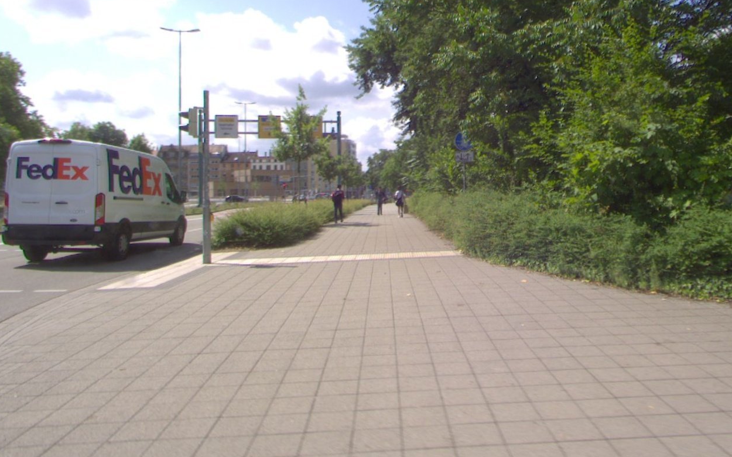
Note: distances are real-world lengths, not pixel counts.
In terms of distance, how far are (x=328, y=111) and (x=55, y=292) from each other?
17.1 m

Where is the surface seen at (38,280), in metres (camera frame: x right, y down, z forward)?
(-5.64, 0.84, 10.59)

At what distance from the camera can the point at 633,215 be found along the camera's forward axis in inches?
340

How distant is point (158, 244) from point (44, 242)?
5680 mm

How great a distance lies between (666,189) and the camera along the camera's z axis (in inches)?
327

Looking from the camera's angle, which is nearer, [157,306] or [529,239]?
[157,306]

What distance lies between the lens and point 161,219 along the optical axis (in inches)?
615

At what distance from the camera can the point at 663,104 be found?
30.4 ft

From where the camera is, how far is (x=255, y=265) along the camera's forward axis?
1180 cm

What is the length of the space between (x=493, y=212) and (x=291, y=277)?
3.98m

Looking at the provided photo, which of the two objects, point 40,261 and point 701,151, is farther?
point 40,261

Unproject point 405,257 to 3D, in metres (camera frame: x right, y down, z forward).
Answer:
(0.84, 0.58, 12.01)

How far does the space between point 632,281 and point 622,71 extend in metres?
3.95

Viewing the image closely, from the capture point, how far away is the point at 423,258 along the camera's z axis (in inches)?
457

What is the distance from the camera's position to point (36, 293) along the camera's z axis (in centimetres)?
921

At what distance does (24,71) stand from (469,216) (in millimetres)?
74876

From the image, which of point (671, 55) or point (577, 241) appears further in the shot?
point (671, 55)

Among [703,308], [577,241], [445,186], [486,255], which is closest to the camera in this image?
[703,308]

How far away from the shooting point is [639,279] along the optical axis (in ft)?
24.3

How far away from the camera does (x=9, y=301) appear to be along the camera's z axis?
28.3ft

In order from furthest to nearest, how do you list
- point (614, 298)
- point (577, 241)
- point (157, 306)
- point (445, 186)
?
1. point (445, 186)
2. point (577, 241)
3. point (157, 306)
4. point (614, 298)

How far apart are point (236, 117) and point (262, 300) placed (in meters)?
40.0

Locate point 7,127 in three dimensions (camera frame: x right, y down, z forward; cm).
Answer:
(-3153, -871, 5358)
